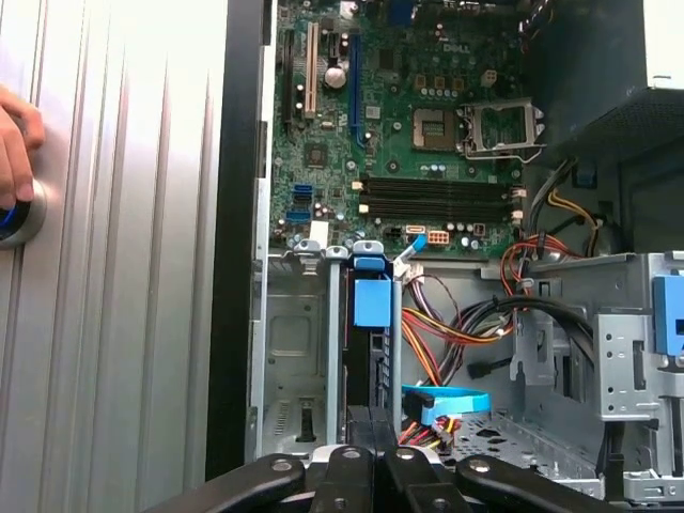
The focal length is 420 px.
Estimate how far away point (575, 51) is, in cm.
33.4
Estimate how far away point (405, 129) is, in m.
0.394
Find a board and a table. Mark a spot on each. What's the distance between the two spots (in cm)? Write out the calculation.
Board: pixel (428, 107), depth ≈ 39.8 cm
Table: pixel (129, 322), depth ≈ 37.9 cm
Offset in the image plane ≈ 33.8 cm
Depth offset = 39.8 - 37.9 = 1.9 cm
Total distance = √(offset in the image plane² + depth offset²) = √(33.8² + 1.9²) = 33.9 cm
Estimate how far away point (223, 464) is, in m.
0.208
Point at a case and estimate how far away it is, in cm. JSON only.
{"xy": [291, 369], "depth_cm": 38.1}
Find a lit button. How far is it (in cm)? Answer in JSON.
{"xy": [19, 214], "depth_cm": 35.5}
